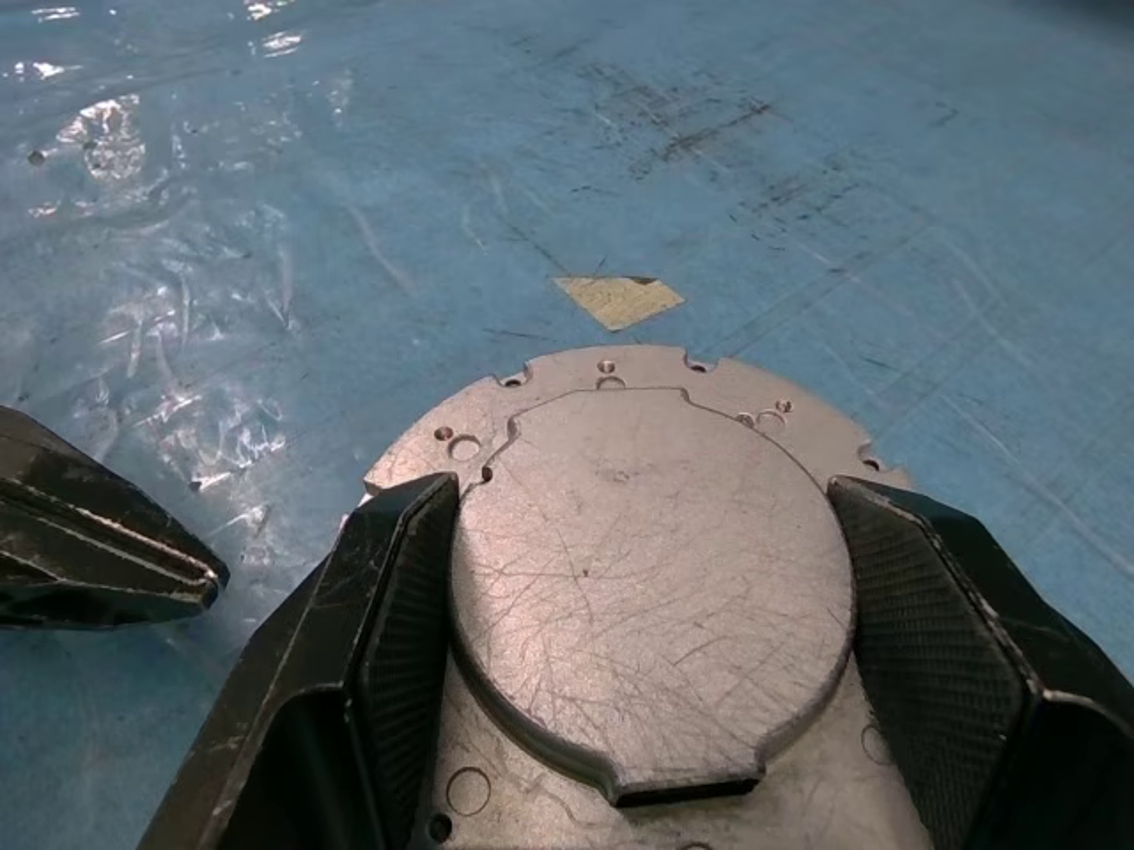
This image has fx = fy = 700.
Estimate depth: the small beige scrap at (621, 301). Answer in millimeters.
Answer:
199mm, roughly.
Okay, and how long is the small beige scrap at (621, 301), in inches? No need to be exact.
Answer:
Probably 1in.
